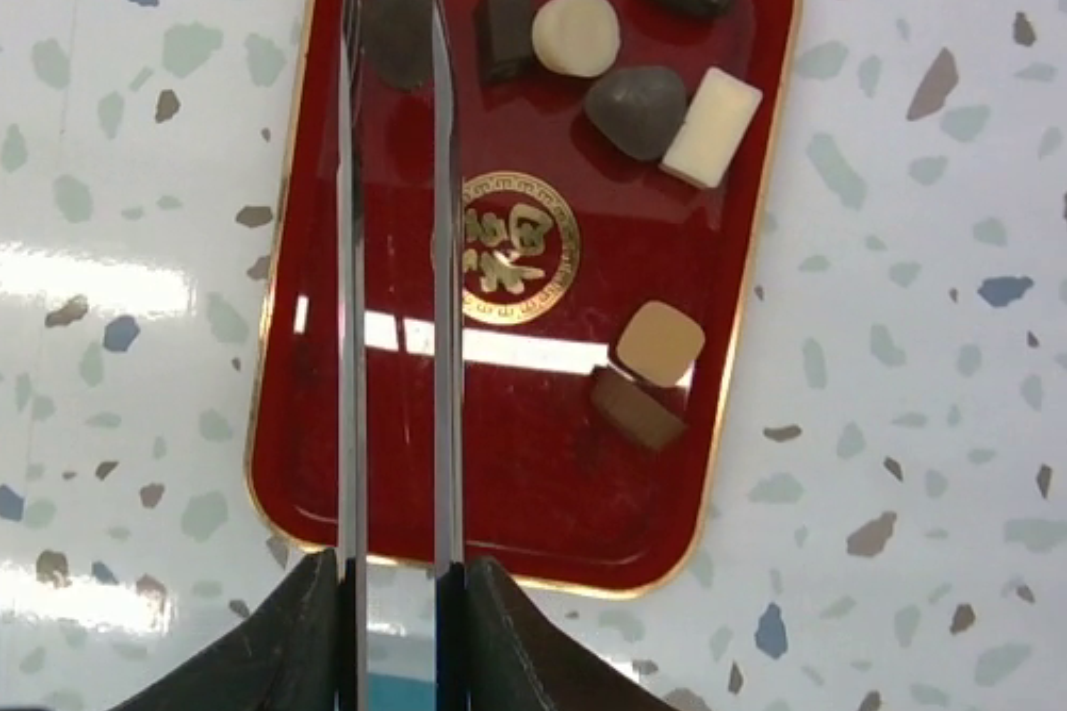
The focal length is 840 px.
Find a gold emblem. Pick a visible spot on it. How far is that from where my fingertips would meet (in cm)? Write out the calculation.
Where the fingertips would meet: at (402, 576), depth ≈ 14.9 cm
Gold emblem: at (518, 260), depth ≈ 31.1 cm
Ahead = object depth - fingertip depth = 31.1 - 14.9 = 16.2 cm
Right of the fingertips ≈ 4.1 cm
Down from the fingertips ≈ -9.7 cm
Distance = sqrt(ahead^2 + right^2 + down^2) = sqrt(16.2^2 + 4.1^2 + (-9.7)^2) = 19.3 cm
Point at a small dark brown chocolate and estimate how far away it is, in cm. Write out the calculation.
Location: (505, 9)
Edge pixels: (475, 34), (531, 34)
Size in pixels = 531 - 475 = 56 px
Physical size ≈ 2.0 cm
Distance = focal length * physical size / size in pixels = 840 * 2.0 / 56 = 30.0 cm
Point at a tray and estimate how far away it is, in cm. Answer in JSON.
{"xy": [580, 509], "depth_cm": 32.0}
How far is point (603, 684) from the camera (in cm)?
8.7
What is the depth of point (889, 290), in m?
0.311
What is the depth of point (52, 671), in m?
0.335
